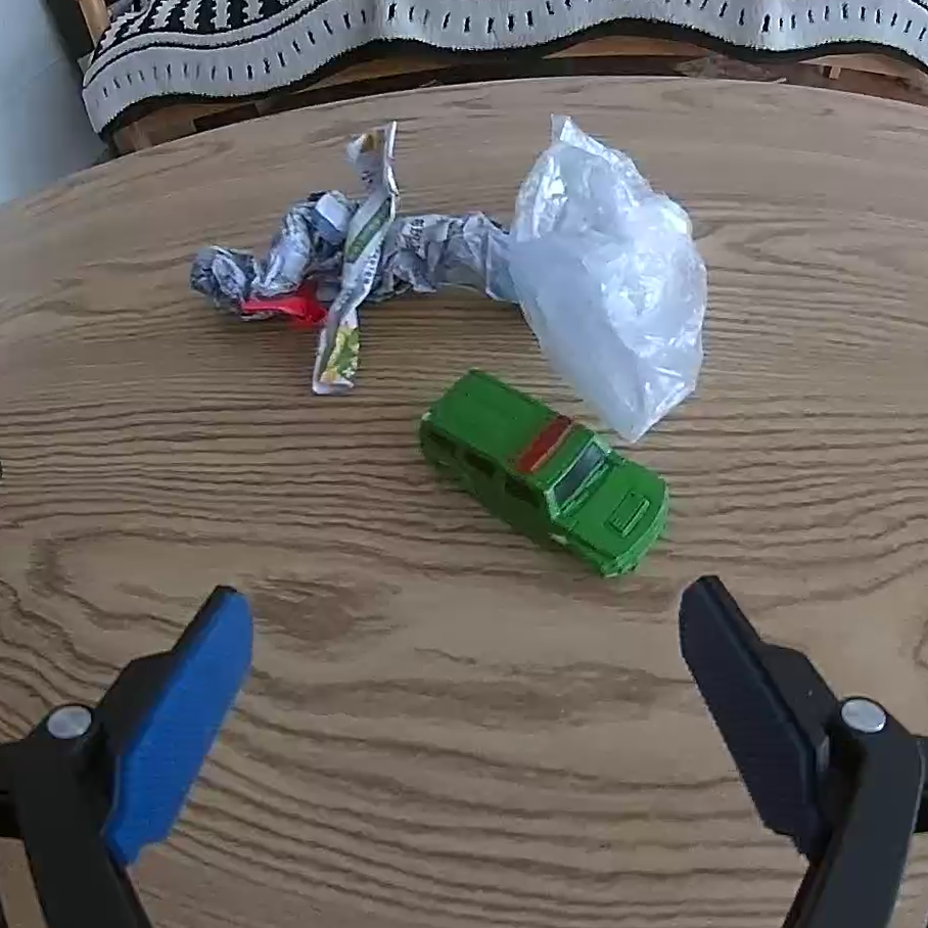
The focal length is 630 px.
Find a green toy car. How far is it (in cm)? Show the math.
Pixel: (549, 473)
Endpoints: (429, 407), (656, 540)
Apparent size = √((656 - 429)² + (540 - 407)²) = 263 px
Real size ≈ 7.7 cm
Depth = focal length × real size / apparent size = 630 × 7.7 / 263 = 18.4 cm
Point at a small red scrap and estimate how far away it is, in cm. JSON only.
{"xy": [288, 310], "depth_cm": 24.4}
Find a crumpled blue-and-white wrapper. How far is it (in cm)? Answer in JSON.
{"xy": [303, 254], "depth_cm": 24.6}
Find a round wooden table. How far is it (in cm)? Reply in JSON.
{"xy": [925, 392], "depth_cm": 19.1}
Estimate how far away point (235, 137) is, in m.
0.419
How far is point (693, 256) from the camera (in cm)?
21.0
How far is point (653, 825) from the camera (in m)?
0.131
